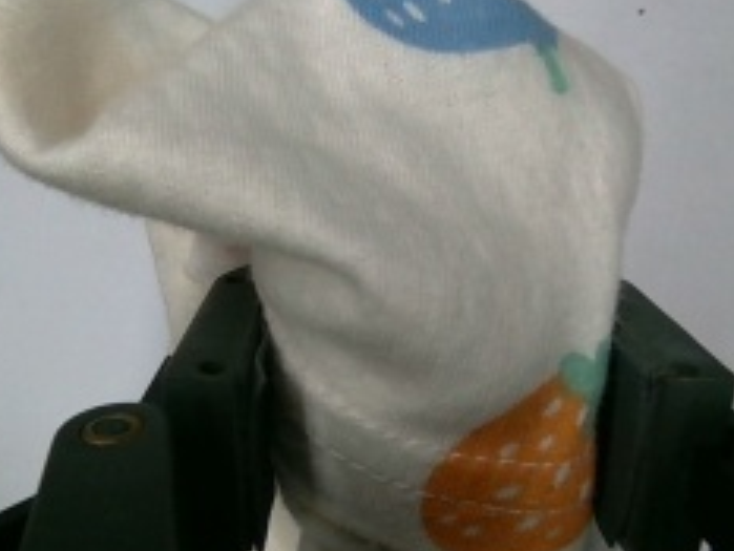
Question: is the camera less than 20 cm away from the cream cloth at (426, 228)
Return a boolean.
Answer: True

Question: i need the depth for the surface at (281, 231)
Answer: 7.8 cm

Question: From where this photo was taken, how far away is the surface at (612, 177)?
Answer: 8.4 cm

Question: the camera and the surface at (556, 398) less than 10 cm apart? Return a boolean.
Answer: True

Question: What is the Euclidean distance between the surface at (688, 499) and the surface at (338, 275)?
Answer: 4.9 cm

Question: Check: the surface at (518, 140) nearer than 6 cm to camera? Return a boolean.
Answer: False

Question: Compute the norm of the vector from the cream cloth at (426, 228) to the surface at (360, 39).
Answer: 2.3 cm

